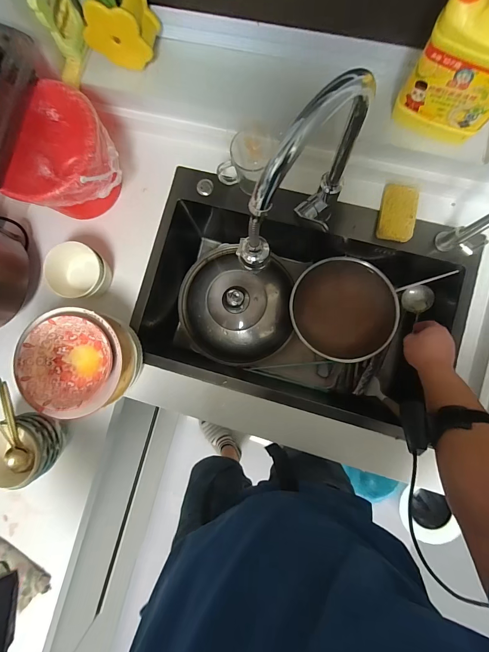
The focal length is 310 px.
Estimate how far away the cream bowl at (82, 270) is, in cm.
65.9
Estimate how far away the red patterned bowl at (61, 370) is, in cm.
57.4
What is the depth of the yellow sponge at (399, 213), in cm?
63.9
